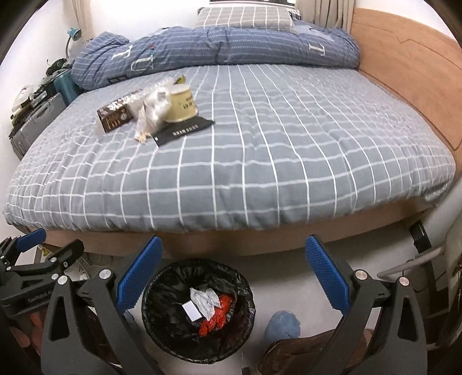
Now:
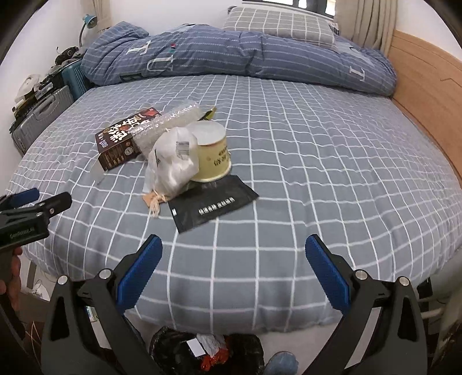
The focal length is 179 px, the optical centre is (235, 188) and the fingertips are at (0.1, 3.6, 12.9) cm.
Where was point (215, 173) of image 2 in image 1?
[185, 114]
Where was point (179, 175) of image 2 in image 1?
[160, 111]
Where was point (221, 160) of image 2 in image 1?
[188, 105]
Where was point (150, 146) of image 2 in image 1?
[140, 108]
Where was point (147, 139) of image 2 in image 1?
[138, 103]
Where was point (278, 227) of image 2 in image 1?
[230, 137]
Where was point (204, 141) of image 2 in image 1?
[175, 91]
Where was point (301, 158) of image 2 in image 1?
[252, 104]
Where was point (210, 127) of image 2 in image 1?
[180, 86]
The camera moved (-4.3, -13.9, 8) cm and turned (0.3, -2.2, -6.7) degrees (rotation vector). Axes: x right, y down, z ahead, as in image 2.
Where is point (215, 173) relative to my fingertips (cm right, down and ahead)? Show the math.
Match in image 1: (185, 114)
Lens distortion: too large to triangulate
Depth by eye ≈ 26.4 cm
Right of the camera = (x − centre x) × depth / focal length = (215 − 235) × 26.4 / 179 = -2.9 cm
Down from the camera = (y − centre y) × depth / focal length = (173 − 188) × 26.4 / 179 = -2.2 cm
Offset = (right, down, depth) − fingertips = (-2.9, -2.2, 26.4) − (0.1, 3.6, 12.9) = (-3.0, -5.8, 13.5) cm
Between the fingers? no
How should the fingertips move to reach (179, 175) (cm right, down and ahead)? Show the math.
Match in image 1: (160, 111)
Lens distortion: too large to triangulate
Depth by eye ≈ 21.3 cm
Right of the camera ≈ -6.9 cm
Down from the camera ≈ -1.6 cm
Offset = (right, down, depth) − fingertips = (-6.9, -1.6, 21.3) − (0.1, 3.6, 12.9) = (-7.0, -5.2, 8.4) cm
Between the fingers? no
